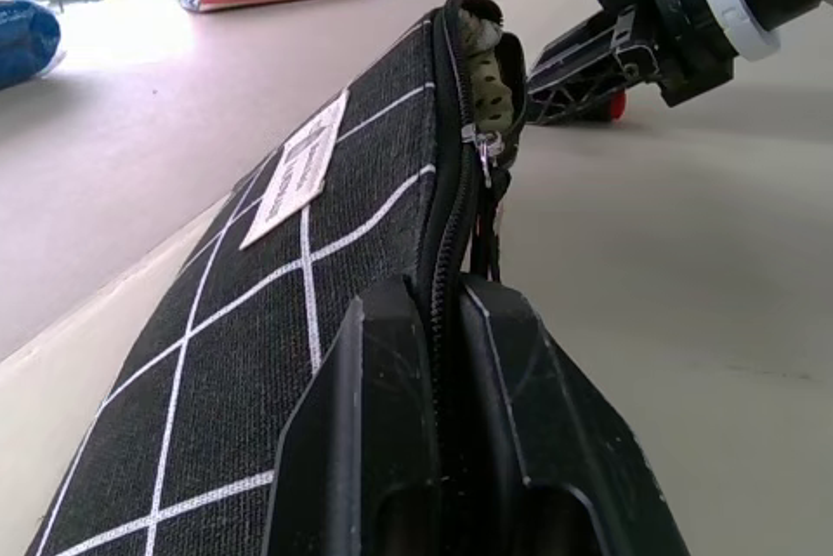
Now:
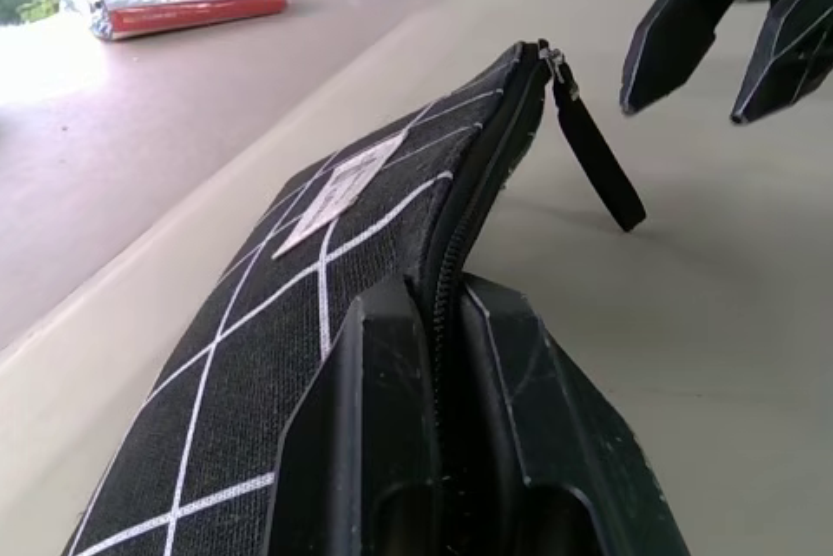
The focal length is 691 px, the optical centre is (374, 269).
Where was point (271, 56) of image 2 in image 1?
[354, 32]
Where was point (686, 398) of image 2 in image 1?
[773, 370]
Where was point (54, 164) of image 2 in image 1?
[146, 124]
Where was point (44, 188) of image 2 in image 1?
[137, 145]
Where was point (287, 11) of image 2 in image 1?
out of view
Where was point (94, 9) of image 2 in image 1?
out of view
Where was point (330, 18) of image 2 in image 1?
out of view
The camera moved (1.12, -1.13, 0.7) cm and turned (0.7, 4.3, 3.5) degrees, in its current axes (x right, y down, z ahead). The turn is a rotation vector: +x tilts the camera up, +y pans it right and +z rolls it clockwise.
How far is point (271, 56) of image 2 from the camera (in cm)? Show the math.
In image 1: (354, 32)
Lens distortion: small
Corrected for the turn = (354, 32) rotated by (-0.7, -4.3, -3.5) degrees = (288, 43)
Disparity in x = 288 - 271 = 17 px
Pixels from centre = 288 - 374 = -86 px
Depth = (focal length * move right - pixels from centre * move ahead) / disparity = (691 * 1.12 - (-86) * 0.7) / 17 = (773.92 - (-60.2)) / 17 = 834.12 / 17 = 49.1 cm
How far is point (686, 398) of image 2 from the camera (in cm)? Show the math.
In image 1: (773, 370)
Lens distortion: small
Corrected for the turn = (773, 370) rotated by (-0.7, -4.3, -3.5) degrees = (713, 352)
Disparity in y = 352 - 398 = -46 px
Pixels from centre = 352 - 269 = 83 px
Depth = (focal length * move down - pixels from centre * move ahead) / disparity = (691 * (-1.13) - 83 * 0.7) / (-46) = (-780.83 - 58.1) / (-46) = -838.93 / (-46) = 18.2 cm
